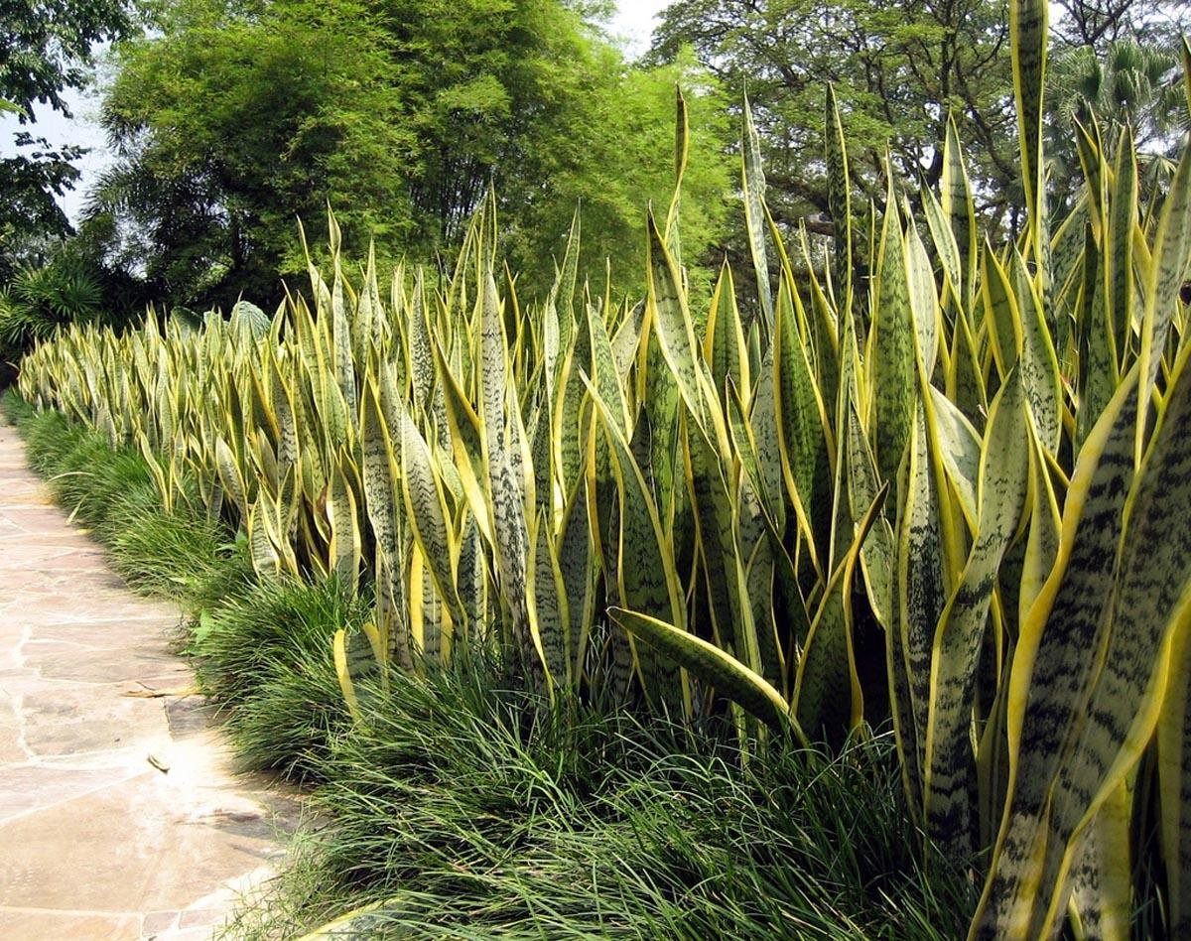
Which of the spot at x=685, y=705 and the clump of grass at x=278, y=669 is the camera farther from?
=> Farther: the clump of grass at x=278, y=669
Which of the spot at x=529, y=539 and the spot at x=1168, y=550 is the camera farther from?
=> Farther: the spot at x=529, y=539
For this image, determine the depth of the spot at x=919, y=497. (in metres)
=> Close to 1.70m.
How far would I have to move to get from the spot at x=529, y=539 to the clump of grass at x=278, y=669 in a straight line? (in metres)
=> 0.68m
